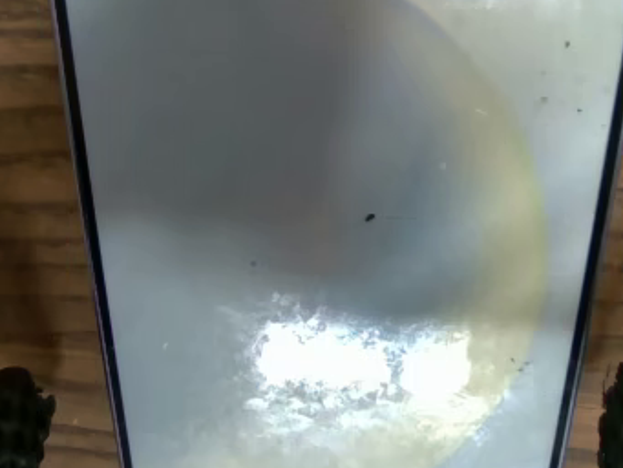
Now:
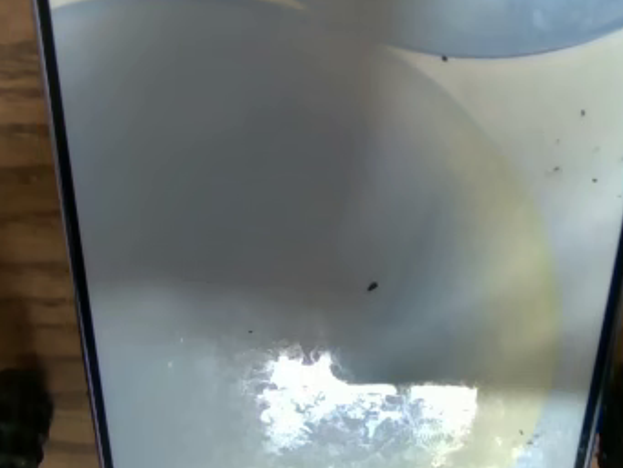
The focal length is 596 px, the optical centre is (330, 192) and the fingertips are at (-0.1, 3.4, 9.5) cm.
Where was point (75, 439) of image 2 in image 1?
[82, 378]
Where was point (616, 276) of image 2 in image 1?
[600, 209]
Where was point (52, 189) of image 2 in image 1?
[55, 129]
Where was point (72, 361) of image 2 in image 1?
[77, 300]
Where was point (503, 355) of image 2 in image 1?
[495, 286]
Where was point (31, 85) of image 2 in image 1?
[36, 25]
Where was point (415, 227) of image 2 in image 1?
[409, 158]
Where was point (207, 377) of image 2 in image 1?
[210, 309]
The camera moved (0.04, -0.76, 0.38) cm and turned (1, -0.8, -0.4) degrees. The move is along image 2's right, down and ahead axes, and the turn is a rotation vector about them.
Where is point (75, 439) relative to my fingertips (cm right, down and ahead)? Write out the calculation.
In image 1: (82, 378)
Lens distortion: small
Without the rotation = (82, 378) rotated by (-1, 0.8, 0.4) degrees = (89, 387)
Disparity in y = 387 - 439 = -52 px
Pixels from centre = 387 - 192 = 195 px
Depth = (focal length * move down - pixels from centre * move ahead) / disparity = (596 * (-0.76) - 195 * 0.38) / (-52) = (-452.96 - 74.1) / (-52) = -527.06 / (-52) = 10.1 cm
Right of the camera = (x - centre x) * depth / focal length = (75 - 330) * 10.1 / 596 = -4.3 cm
Down from the camera = (y - centre y) * depth / focal length = (439 - 192) * 10.1 / 596 = 4.2 cm
From the fingertips = (right, down, depth) - fingertips = (-4.3, 4.2, 10.1) - (-0.1, 3.4, 9.5) = (-4.2, 0.8, 0.6) cm
Would closing now pinch that exact spot? maybe
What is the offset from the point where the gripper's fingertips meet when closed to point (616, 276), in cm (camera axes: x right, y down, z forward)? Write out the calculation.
In image 1: (600, 209)
Lens distortion: small
Without the rotation = (600, 209) rotated by (-1, 0.8, 0.4) degrees = (610, 221)
Disparity in y = 221 - 276 = -55 px
Pixels from centre = 221 - 192 = 29 px
Depth = (focal length * move down - pixels from centre * move ahead) / disparity = (596 * (-0.76) - 29 * 0.38) / (-55) = (-452.96 - 11.02) / (-55) = -463.98 / (-55) = 8.4 cm
Right of the camera = (x - centre x) * depth / focal length = (616 - 330) * 8.4 / 596 = 4.0 cm
Down from the camera = (y - centre y) * depth / focal length = (276 - 192) * 8.4 / 596 = 1.2 cm
From the fingertips = (right, down, depth) - fingertips = (4.0, 1.2, 8.4) - (-0.1, 3.4, 9.5) = (4.1, -2.2, -1.1) cm
Would closing now pinch that exact spot? no
